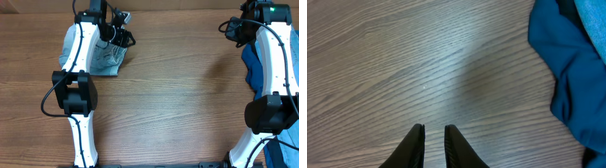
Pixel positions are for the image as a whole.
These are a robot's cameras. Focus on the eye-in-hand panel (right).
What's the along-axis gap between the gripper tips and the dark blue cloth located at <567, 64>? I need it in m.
0.16m ahead.
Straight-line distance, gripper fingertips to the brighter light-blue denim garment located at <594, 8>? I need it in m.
approx 0.27m
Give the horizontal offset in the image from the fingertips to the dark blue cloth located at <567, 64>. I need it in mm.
189mm to the right, approximately.
